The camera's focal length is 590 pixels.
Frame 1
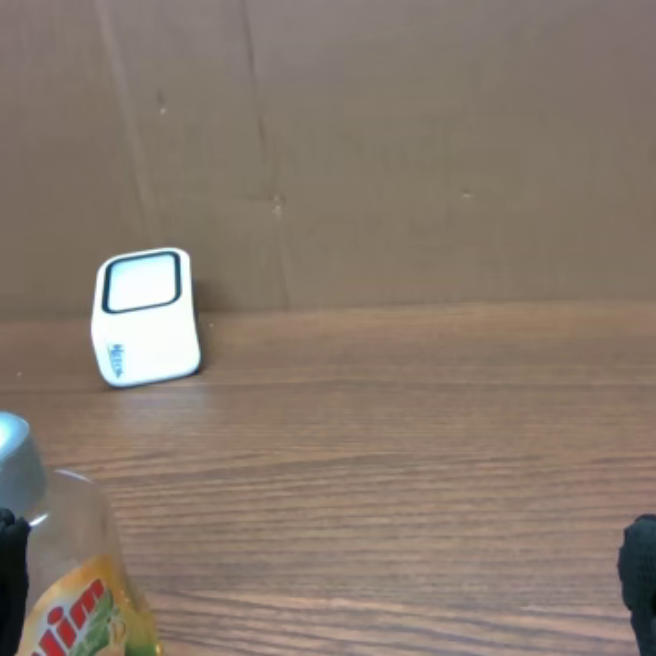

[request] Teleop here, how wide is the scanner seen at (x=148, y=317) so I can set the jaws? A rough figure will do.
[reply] 4 in
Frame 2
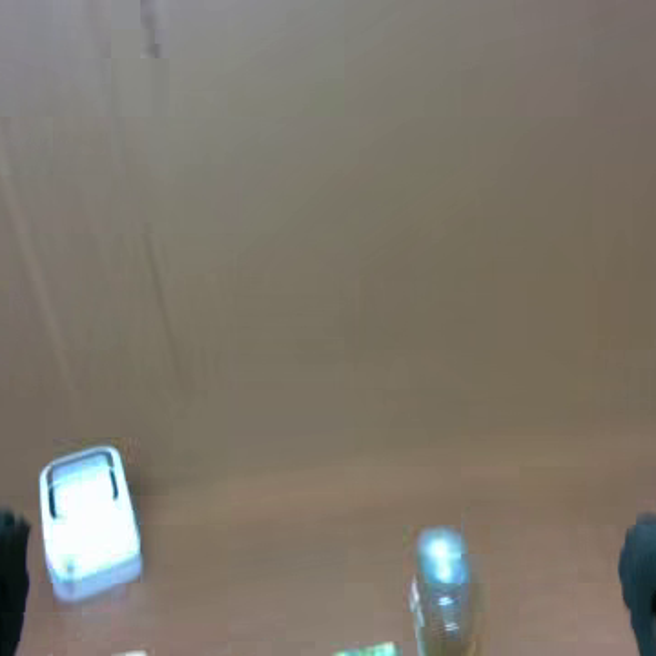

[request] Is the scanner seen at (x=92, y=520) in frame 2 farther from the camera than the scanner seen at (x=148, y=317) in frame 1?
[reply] yes
